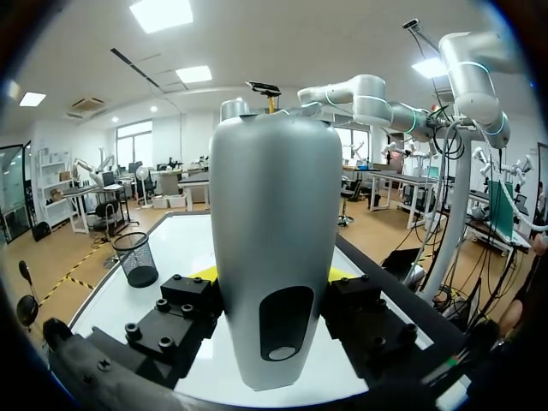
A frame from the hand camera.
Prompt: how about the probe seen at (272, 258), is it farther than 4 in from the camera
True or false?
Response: false

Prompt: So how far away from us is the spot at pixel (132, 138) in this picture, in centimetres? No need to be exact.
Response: roughly 434 cm

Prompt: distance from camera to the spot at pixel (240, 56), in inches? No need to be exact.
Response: roughly 85 in

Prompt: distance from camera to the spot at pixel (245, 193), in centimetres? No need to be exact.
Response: roughly 6 cm

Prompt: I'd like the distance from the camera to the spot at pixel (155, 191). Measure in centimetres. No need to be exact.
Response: roughly 420 cm

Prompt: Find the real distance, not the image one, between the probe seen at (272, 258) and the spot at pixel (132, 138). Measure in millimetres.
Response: roughly 6634 mm

